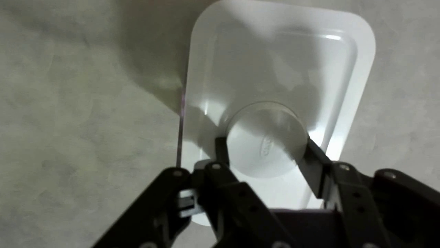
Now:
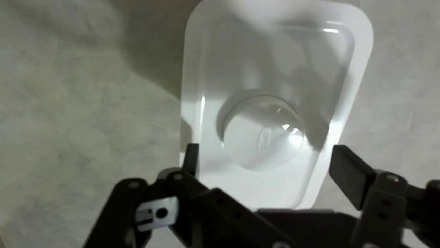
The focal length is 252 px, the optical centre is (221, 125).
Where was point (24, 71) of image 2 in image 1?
[17, 81]
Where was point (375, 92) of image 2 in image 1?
hidden
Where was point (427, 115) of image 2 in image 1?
[389, 138]
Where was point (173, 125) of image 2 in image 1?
[160, 138]
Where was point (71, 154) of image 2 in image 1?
[55, 164]
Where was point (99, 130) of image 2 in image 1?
[87, 140]
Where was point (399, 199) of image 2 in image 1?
on the gripper
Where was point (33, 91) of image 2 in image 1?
[23, 100]
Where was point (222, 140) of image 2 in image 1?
moved
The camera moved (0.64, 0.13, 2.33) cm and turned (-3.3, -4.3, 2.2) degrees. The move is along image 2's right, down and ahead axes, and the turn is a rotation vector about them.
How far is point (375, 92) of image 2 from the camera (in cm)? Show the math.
Match in image 1: hidden, so can't triangulate
Estimated depth ≈ 32.7 cm
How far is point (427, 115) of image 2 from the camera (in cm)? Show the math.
Match in image 1: (389, 138)
Lens distortion: small
Without the rotation = (389, 138) rotated by (3.3, 4.3, -2.2) degrees = (418, 117)
Shift in x = 418 - 427 = -9 px, too small to triangulate
Estimated depth ≈ 34.3 cm
